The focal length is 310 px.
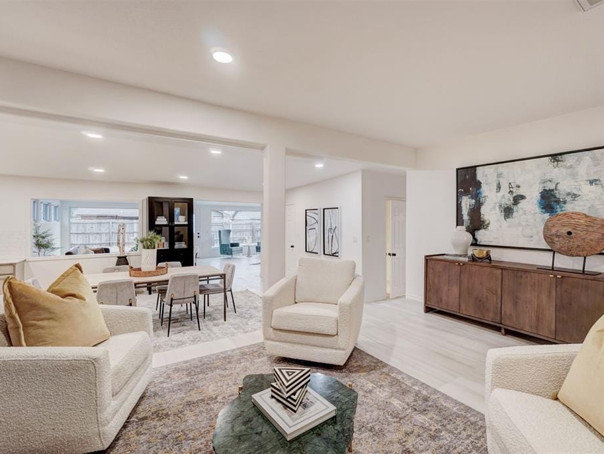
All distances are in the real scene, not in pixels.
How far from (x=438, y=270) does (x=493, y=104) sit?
2.13 metres

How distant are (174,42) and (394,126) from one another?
8.46ft

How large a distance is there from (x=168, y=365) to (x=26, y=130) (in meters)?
2.92

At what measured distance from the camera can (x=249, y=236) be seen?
13863 millimetres

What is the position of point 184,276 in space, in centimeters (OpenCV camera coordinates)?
(-138, 58, 378)

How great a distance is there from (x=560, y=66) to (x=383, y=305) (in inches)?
142

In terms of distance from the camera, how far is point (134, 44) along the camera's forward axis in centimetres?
220

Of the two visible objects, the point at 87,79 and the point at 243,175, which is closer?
the point at 87,79

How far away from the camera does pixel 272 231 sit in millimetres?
3417

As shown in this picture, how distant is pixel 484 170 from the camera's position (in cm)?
397

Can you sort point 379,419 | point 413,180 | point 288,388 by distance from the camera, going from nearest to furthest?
point 288,388 < point 379,419 < point 413,180

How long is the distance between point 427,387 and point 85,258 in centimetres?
651

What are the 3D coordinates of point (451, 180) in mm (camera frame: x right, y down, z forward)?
(2182, -674, 4452)

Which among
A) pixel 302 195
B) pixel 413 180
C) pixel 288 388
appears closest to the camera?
pixel 288 388

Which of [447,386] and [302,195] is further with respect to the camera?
[302,195]

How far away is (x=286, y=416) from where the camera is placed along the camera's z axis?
1.59 meters

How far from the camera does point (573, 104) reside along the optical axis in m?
3.04

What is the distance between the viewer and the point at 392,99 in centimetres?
300

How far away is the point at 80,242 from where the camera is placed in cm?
729

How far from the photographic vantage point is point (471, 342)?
3304 mm

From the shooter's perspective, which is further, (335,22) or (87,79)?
(87,79)

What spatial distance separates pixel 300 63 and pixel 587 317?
3406 millimetres

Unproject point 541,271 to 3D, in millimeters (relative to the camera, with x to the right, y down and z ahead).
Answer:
(2481, 457, 3126)
